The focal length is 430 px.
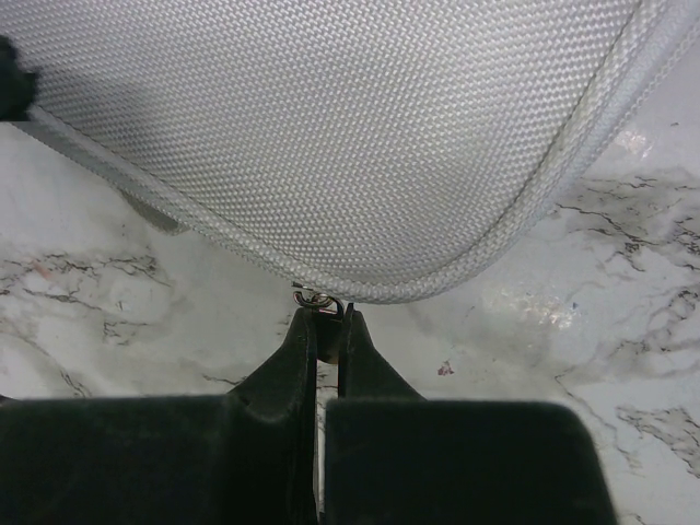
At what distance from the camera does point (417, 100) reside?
0.09 m

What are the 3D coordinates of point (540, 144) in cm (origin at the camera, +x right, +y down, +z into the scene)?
(4.2, -2.7, 9.5)

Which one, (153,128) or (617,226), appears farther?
(617,226)

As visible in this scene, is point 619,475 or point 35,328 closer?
point 619,475

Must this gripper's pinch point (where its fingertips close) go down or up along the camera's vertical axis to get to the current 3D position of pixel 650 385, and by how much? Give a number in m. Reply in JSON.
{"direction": "down", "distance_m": 0.034}

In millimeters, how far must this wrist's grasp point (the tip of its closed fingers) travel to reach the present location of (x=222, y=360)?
103

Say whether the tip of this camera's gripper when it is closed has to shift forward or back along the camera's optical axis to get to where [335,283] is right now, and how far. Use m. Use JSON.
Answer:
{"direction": "back", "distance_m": 0.040}

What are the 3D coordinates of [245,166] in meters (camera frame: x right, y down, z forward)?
(-0.025, -0.023, 0.101)

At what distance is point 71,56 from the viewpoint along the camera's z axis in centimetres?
10.1

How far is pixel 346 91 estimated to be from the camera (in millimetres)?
96

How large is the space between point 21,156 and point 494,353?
0.25 m

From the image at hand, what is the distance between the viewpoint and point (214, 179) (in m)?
0.10

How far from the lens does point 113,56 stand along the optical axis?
0.10 m

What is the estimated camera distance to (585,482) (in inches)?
1.18

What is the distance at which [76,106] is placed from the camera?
10.4 centimetres

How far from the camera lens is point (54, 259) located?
0.23 m

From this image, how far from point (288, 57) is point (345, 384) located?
7.2 centimetres

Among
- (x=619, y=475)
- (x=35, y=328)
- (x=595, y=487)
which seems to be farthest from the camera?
(x=35, y=328)

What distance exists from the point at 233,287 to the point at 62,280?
3.90 inches

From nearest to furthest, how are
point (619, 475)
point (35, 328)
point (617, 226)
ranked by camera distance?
1. point (617, 226)
2. point (619, 475)
3. point (35, 328)

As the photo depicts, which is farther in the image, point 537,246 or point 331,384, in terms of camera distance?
point 537,246

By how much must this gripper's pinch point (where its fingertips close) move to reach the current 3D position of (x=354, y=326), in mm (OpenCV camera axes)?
(7, -2, -22)

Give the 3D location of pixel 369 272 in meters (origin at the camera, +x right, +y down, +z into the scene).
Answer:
(0.004, 0.002, 0.107)

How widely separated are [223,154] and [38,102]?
0.167ft

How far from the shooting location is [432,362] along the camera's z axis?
20.5cm

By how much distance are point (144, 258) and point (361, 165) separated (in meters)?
0.16

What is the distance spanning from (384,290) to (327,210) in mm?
26
